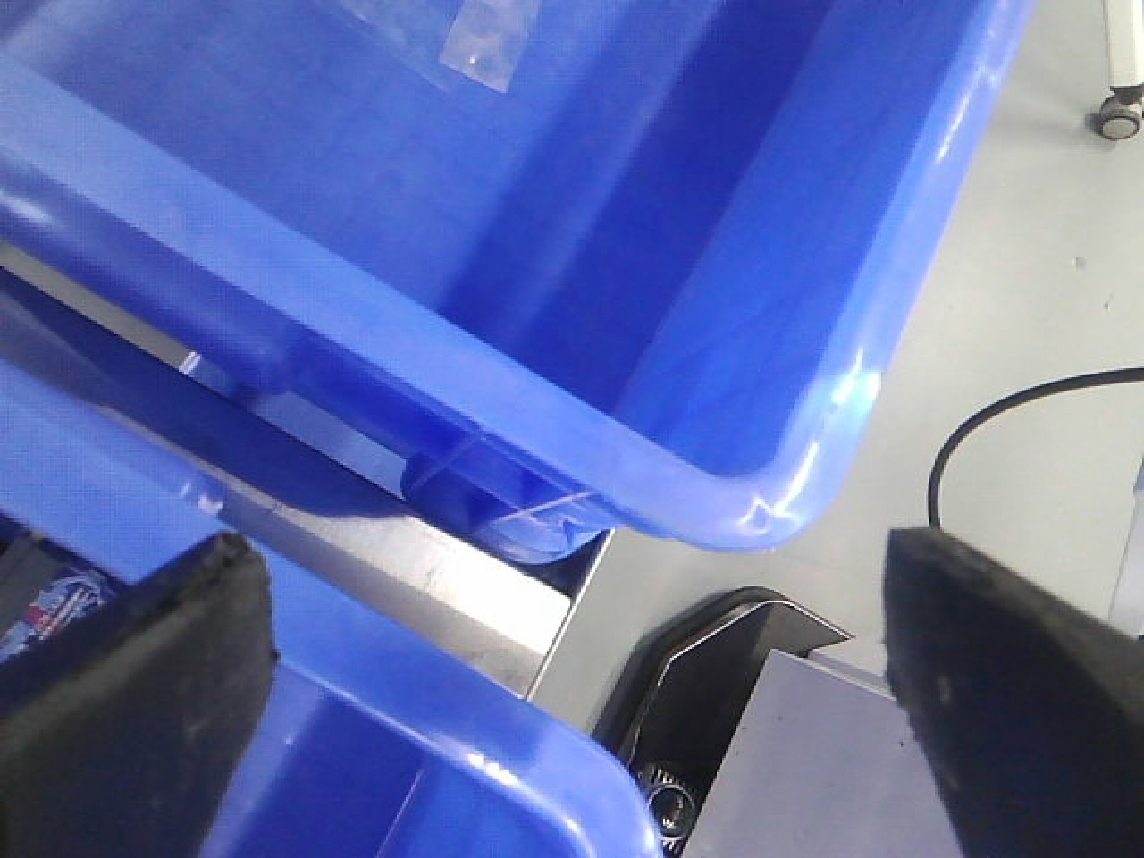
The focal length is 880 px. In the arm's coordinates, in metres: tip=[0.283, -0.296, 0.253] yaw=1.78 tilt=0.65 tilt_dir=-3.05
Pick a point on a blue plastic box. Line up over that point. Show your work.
Blue plastic box: at (585, 258)
Going straight down, the gripper lands at: (502, 647)
Offset right in the image ≈ 0.025 m
Offset up in the image ≈ 0.146 m
Image right, in the arm's axes = (cos(yaw), sin(yaw)) = (cos(1.78), sin(1.78)) = (-0.208, 0.978)
Image up, in the arm's axes = (-sin(yaw), cos(yaw)) = (-0.978, -0.208)
Move = offset right × image right + offset up × image up = 0.025 × (-0.208, 0.978) + 0.146 × (-0.978, -0.208) = (-0.148, -0.006) m
Goal = tip + move = (0.283, -0.296) + (-0.148, -0.006) = (0.135, -0.302) m
Distance to move = √((-0.148)² + (-0.006)²) = 0.148 m
Lined up before the move (within 0.02 m)? 0.148 ≥ 0.02, so no
